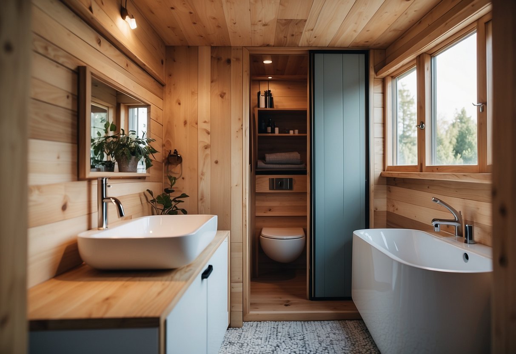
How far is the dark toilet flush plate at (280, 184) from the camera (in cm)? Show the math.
Endpoints: (268, 184), (293, 184)
True span ≈ 27.6 cm
Apparent span = 293 − 268 = 25 px
Focal length ≈ 290 px
Distance from the camera = focal length × true span / apparent span = 290 × 27.6 / 25 = 320.2 cm
